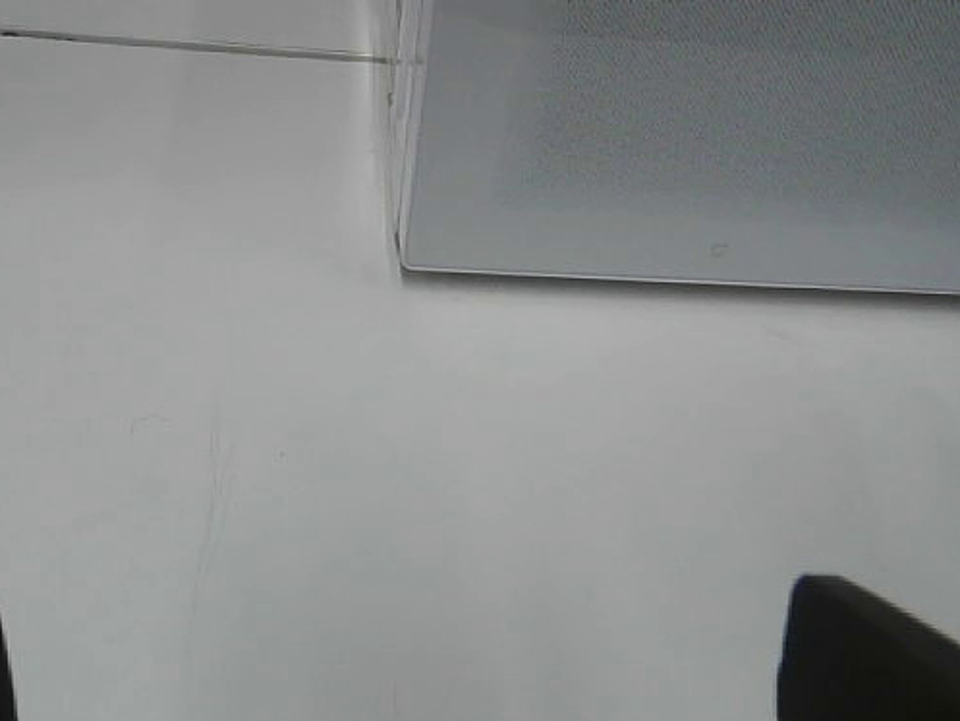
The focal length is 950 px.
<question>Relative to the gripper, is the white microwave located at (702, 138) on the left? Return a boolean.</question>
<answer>False</answer>
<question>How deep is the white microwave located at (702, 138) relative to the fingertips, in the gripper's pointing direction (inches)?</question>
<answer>Approximately 15.3 inches.</answer>
